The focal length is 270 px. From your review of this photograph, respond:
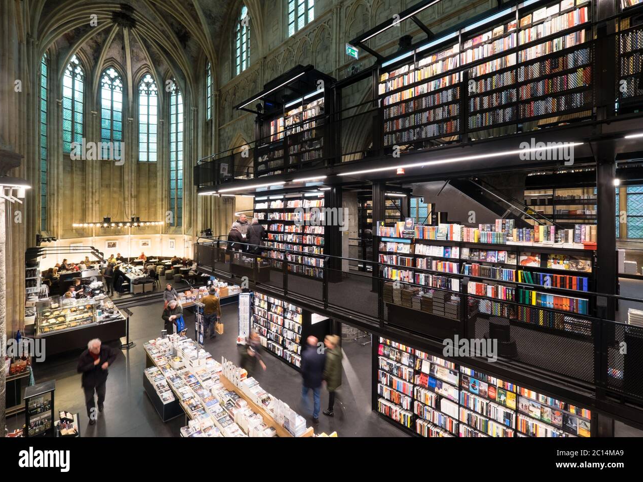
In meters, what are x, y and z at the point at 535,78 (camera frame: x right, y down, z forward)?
(2.44, -1.85, 3.15)

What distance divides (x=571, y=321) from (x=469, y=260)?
1530 mm

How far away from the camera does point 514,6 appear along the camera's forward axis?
13.9ft

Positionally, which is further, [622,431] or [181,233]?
[181,233]

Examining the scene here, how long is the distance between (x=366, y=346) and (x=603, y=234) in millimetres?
6686

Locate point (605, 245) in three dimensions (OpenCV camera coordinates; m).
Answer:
(3.37, 0.06, 3.26)

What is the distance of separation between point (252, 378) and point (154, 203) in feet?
67.4

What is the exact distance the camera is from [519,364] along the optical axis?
317 cm

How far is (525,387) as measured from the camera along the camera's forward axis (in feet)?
9.84

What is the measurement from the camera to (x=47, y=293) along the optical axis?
12.2 meters

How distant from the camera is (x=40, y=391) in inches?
167

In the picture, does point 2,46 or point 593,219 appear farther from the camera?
point 593,219

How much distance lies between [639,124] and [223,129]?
16935mm

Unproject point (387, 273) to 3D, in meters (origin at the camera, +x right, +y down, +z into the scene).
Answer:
(1.37, 0.66, 5.70)

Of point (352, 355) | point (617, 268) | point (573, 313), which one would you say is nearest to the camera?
point (573, 313)

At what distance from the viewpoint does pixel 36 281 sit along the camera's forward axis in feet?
35.9

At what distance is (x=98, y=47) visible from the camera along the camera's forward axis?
62.8ft

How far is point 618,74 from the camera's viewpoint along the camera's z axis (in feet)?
8.87

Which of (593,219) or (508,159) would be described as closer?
(508,159)

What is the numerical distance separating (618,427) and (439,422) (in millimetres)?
2784

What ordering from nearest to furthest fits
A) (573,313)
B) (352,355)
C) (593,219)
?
(573,313) < (593,219) < (352,355)

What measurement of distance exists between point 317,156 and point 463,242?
4367mm
